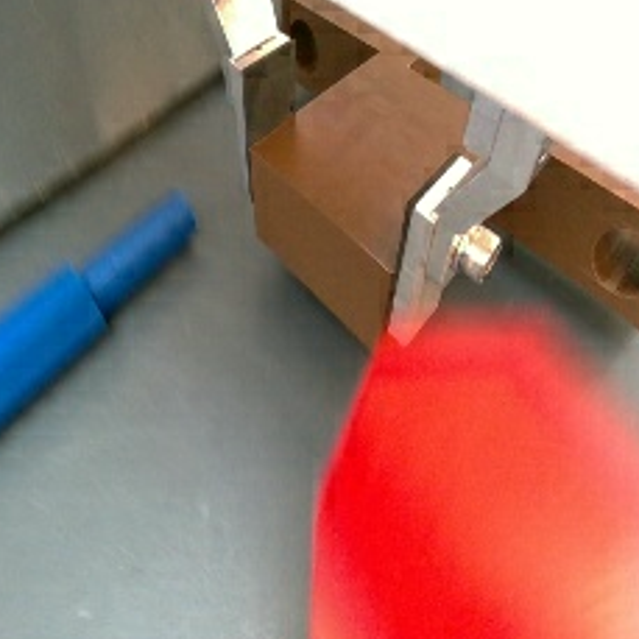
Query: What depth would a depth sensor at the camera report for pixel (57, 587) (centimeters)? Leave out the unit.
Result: 11.7
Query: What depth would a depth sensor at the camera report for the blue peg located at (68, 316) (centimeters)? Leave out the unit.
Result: 14.1
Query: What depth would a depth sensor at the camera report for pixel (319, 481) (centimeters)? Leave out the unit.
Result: 13.5
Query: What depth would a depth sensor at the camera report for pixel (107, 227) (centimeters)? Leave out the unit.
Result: 18.4
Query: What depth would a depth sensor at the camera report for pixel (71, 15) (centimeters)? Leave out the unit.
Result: 18.9
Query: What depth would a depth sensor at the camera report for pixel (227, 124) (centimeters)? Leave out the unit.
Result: 22.3
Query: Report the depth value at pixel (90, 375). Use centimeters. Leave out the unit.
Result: 14.9
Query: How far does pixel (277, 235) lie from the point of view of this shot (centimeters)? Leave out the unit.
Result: 16.3
